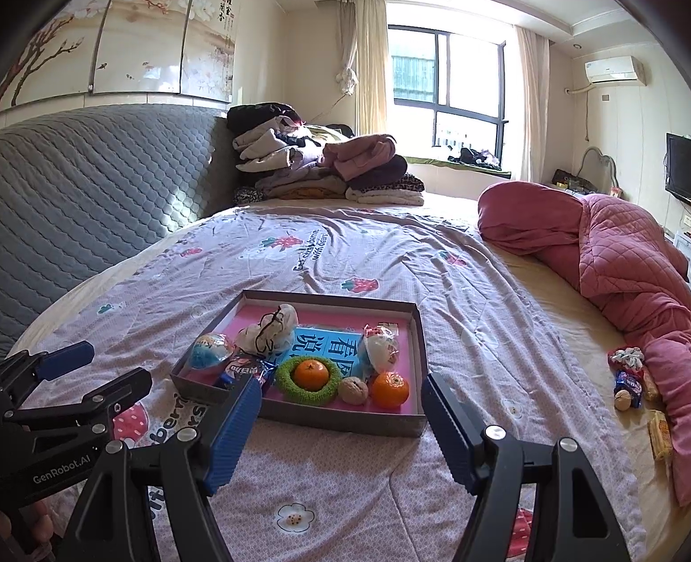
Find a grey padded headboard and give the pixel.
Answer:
(78, 181)

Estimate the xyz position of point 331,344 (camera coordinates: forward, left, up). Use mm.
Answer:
(381, 20, -90)

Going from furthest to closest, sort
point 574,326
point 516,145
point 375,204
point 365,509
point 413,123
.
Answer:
point 413,123, point 516,145, point 375,204, point 574,326, point 365,509

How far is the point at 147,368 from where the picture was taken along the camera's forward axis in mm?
311

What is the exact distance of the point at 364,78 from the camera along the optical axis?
2.16 metres

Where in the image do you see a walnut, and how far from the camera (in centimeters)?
(353,389), 27.2 centimeters

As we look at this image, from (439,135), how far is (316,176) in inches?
99.87

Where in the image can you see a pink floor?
(404, 350)

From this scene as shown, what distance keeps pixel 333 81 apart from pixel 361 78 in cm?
29.9

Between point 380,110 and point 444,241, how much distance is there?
7.123ft

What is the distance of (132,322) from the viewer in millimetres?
399

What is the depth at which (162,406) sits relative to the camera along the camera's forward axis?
25.6 cm

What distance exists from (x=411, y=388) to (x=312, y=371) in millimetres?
119

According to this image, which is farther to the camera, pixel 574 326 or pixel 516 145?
pixel 516 145

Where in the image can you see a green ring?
(285, 382)

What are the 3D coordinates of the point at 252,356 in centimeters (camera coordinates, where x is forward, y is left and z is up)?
(33.7, 12.3, -9.8)

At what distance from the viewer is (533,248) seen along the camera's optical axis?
2.304 feet

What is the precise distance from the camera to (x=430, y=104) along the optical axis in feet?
9.38

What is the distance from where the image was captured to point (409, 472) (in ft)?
0.68

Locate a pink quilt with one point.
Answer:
(635, 271)

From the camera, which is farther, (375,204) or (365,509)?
(375,204)

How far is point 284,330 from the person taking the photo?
1.138 feet
